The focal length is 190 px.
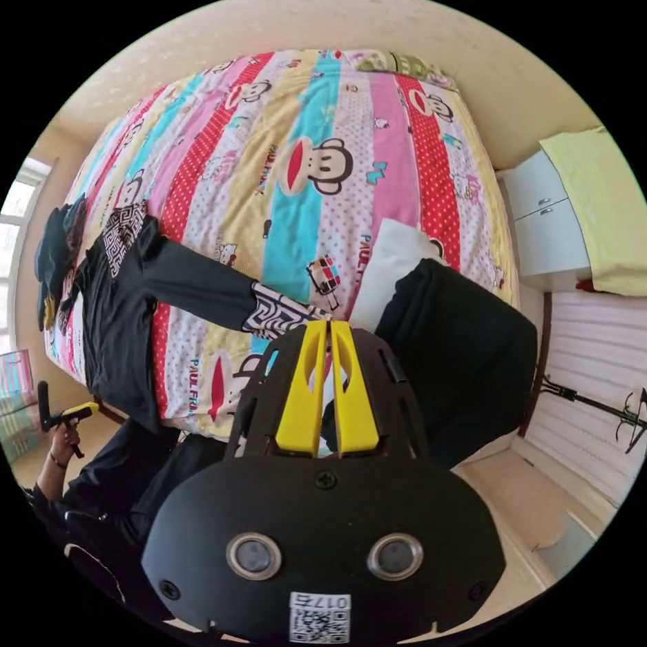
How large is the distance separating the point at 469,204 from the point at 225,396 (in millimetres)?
615

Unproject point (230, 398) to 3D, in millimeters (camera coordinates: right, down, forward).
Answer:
(-168, 133, 307)

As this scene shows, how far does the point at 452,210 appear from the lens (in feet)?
0.96

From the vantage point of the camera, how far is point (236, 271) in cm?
28.7

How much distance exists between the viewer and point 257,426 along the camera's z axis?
0.202 ft

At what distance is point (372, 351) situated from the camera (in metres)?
0.09

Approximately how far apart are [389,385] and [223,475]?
0.07 m

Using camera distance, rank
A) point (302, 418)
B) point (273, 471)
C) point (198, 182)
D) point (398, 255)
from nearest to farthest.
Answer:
point (273, 471)
point (302, 418)
point (398, 255)
point (198, 182)

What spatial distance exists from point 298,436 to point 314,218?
0.32 m

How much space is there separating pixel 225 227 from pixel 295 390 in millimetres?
347

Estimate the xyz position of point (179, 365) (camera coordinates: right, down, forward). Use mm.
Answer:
(-274, 77, 304)

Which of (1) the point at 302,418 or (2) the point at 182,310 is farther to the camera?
(2) the point at 182,310

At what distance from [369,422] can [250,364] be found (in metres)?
0.29

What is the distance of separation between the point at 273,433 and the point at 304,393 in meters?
0.02

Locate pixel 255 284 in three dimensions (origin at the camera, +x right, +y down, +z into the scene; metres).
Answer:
(-0.103, -0.059, 0.279)

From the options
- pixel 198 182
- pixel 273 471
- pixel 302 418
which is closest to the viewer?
pixel 273 471

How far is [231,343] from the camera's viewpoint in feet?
1.02

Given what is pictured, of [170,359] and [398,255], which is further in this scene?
[170,359]

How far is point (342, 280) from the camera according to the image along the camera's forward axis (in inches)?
11.87

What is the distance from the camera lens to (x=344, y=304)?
0.30 metres

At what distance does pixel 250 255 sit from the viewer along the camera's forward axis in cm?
30.6

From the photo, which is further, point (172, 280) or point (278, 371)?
point (172, 280)

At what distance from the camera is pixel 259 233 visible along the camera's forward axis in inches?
11.93
